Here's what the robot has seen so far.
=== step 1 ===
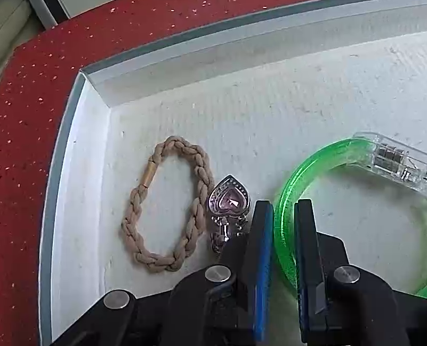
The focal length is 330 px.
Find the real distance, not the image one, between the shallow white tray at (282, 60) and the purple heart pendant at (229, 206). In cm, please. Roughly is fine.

9 centimeters.

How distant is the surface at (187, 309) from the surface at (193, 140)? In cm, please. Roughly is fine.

11 centimeters.

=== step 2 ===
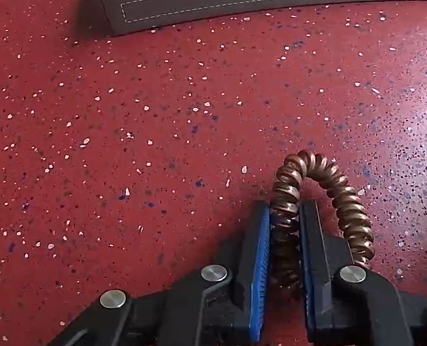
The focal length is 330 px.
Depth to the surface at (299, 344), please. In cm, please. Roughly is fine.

11 centimeters.

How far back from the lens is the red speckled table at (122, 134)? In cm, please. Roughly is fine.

17 centimeters.

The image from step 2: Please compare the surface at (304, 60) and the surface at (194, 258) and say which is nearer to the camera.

The surface at (194, 258).

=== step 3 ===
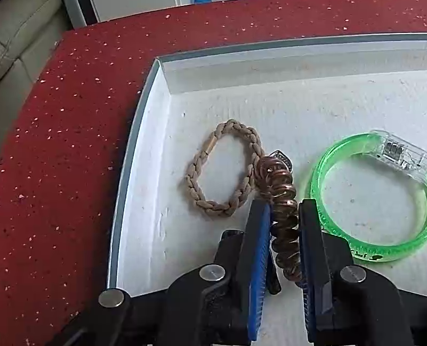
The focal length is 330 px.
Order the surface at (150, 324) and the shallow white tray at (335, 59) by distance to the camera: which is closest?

The surface at (150, 324).

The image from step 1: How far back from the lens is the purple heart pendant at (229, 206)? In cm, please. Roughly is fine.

14 centimeters.

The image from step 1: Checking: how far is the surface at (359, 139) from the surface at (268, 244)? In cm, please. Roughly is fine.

6 centimeters.

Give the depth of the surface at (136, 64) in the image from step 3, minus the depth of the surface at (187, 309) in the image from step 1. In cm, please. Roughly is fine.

22 centimeters.

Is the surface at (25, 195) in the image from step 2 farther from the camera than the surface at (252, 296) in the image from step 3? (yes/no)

Yes.

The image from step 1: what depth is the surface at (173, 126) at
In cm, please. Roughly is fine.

18 centimeters.

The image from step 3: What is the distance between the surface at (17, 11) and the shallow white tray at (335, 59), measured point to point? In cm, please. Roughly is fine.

81 centimeters.

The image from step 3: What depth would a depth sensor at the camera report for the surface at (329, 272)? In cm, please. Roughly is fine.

8 centimeters.

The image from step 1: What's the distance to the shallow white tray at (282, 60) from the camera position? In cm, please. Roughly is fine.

18 centimeters.

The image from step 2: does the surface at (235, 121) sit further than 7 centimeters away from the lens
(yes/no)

Yes.

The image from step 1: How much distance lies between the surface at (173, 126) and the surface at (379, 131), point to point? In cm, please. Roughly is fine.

11 centimeters.

